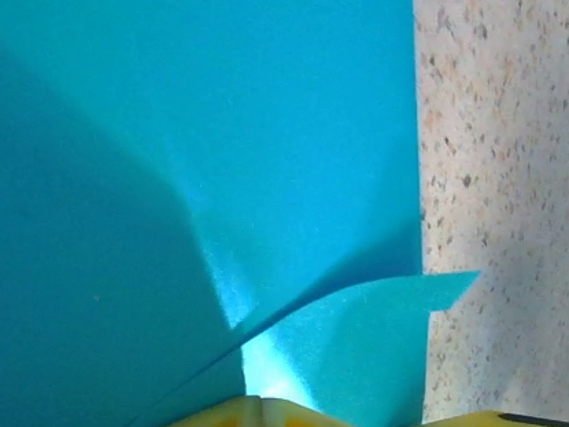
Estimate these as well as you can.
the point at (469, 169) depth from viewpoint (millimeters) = 142
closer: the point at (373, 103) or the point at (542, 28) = point at (373, 103)
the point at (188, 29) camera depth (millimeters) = 70
